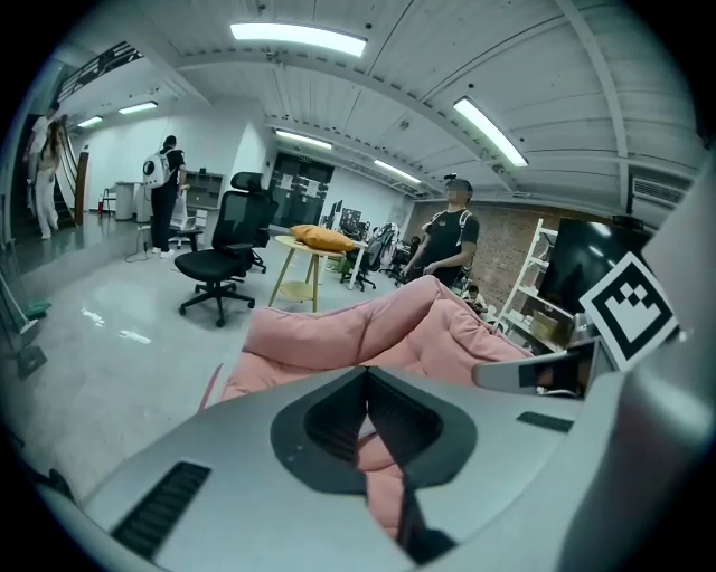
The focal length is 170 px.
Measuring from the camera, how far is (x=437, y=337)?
17.97 inches

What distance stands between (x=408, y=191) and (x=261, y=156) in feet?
13.890

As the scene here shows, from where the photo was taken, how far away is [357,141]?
3210 mm

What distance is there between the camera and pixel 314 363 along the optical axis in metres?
0.547

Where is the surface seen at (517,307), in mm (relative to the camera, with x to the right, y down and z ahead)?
(2604, 378, 2236)

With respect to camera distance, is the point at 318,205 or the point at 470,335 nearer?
the point at 470,335

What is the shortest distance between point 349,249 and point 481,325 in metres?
1.087

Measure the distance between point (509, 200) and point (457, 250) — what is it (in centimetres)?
297.1

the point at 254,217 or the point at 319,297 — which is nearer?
the point at 254,217

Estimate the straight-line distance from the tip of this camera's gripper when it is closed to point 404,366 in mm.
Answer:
453

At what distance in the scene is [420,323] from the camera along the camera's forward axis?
0.549 m

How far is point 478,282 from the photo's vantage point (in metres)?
3.053

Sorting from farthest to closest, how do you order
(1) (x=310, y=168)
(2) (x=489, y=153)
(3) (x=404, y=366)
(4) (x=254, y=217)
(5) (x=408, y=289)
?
(1) (x=310, y=168), (2) (x=489, y=153), (4) (x=254, y=217), (5) (x=408, y=289), (3) (x=404, y=366)

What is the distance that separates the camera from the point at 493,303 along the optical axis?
2.685 metres

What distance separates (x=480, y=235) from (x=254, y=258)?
13.248 ft

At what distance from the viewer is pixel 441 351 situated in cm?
42.5

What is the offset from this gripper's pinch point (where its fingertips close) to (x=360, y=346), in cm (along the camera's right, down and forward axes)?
(-1.2, 17.0, 48.1)

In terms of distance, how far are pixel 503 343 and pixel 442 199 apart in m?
4.938

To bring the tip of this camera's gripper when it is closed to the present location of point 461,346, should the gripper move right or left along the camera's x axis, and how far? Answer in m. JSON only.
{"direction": "right", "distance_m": 0.247}

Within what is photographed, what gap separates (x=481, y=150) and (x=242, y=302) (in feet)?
12.872

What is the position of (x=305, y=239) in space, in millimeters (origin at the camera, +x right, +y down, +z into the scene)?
(-411, -337, 1187)

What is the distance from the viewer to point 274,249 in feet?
10.609

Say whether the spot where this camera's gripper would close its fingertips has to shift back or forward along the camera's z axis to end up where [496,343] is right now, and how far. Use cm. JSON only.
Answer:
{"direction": "forward", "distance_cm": 22.8}

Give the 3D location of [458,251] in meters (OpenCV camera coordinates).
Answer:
(0.726, -0.253, 1.166)

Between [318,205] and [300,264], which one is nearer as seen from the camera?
[300,264]

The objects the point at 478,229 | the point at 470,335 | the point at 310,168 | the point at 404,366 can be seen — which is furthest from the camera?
the point at 310,168

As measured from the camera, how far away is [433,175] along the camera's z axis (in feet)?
12.546
